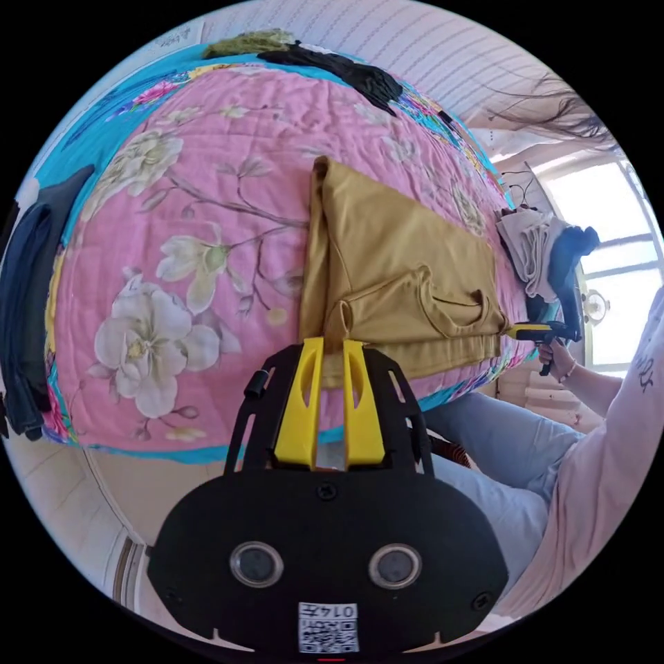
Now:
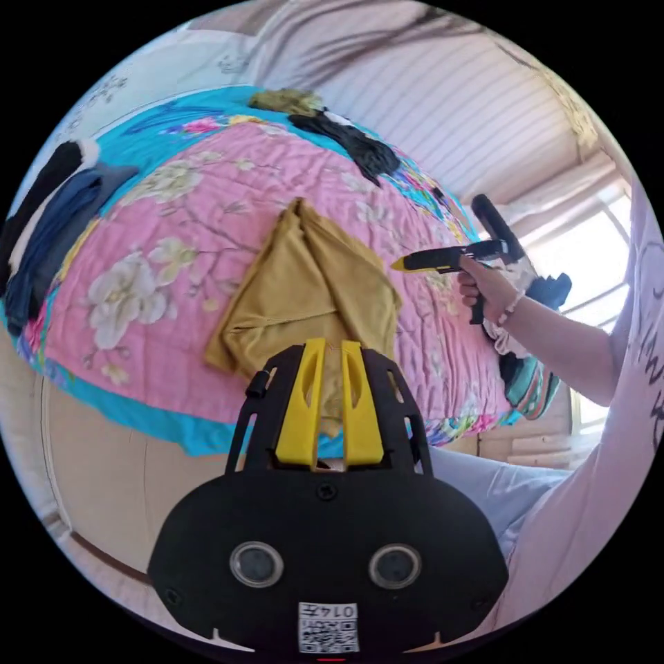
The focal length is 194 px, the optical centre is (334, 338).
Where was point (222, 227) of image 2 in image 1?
[245, 199]
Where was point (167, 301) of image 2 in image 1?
[217, 332]
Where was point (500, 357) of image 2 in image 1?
[528, 298]
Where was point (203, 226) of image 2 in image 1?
[218, 205]
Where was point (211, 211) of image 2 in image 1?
[220, 181]
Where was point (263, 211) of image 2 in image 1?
[289, 165]
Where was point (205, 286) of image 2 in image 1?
[258, 292]
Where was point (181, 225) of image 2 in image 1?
[185, 213]
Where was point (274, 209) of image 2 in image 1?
[303, 161]
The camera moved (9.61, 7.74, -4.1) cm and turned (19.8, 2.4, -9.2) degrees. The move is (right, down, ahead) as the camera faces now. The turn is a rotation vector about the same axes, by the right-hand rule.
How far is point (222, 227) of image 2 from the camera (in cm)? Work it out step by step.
Same point in image 1: (245, 199)
Lens distortion: too large to triangulate
Estimated depth ≈ 25.5 cm
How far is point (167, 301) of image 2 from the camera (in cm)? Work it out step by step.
Same point in image 1: (217, 332)
Lens distortion: too large to triangulate
Estimated depth ≈ 19.2 cm
